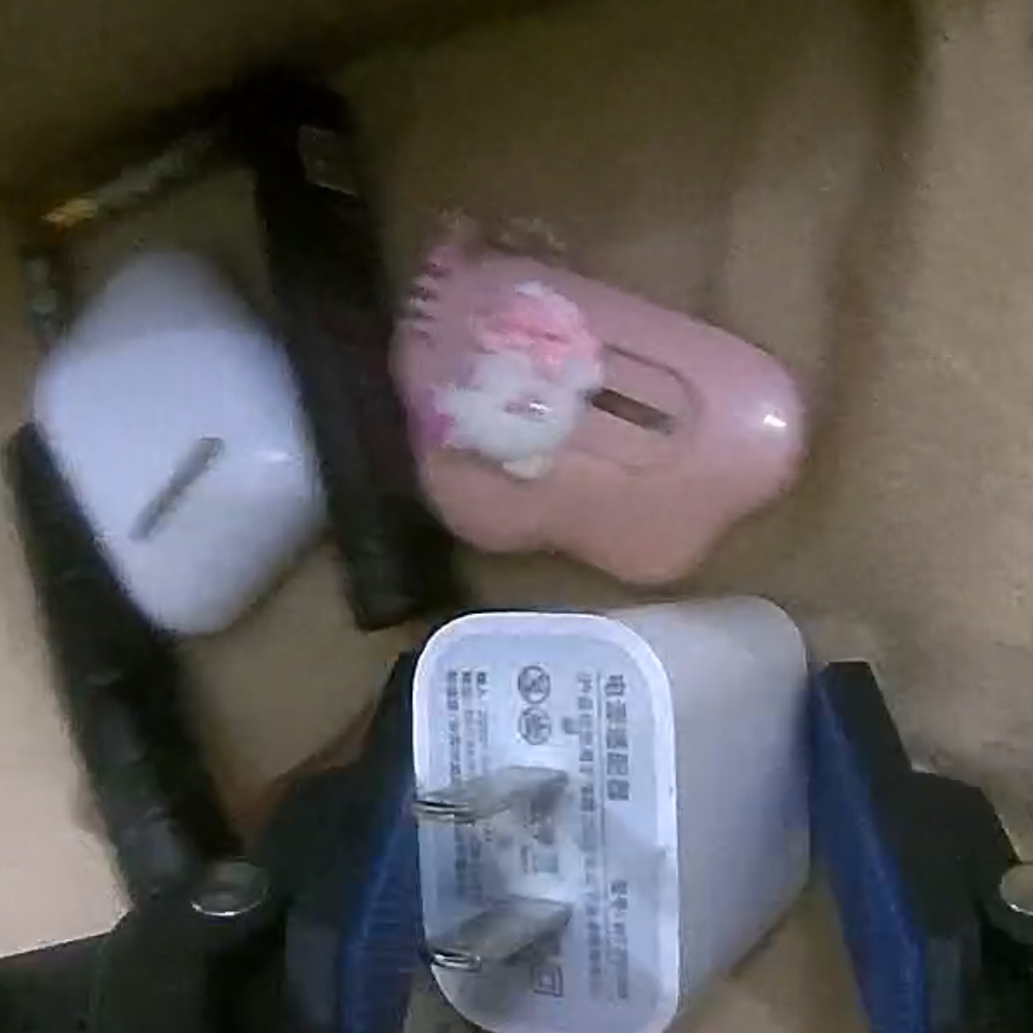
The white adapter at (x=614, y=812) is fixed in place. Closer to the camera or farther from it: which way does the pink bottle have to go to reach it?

closer

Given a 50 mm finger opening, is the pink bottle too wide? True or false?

false

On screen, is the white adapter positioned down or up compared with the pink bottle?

down

